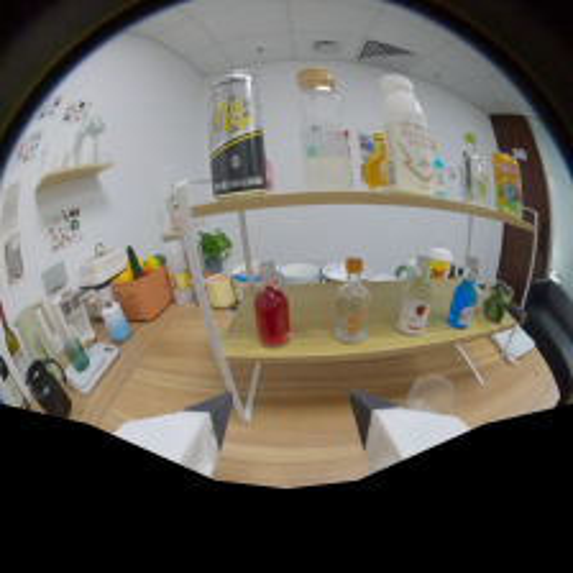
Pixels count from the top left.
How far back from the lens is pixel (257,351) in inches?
~10 inches.

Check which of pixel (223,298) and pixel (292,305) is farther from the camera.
Pixel (223,298).

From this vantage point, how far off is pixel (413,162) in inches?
~6 inches.

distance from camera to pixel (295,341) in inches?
~10 inches.

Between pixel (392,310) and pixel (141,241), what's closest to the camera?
Pixel (392,310).

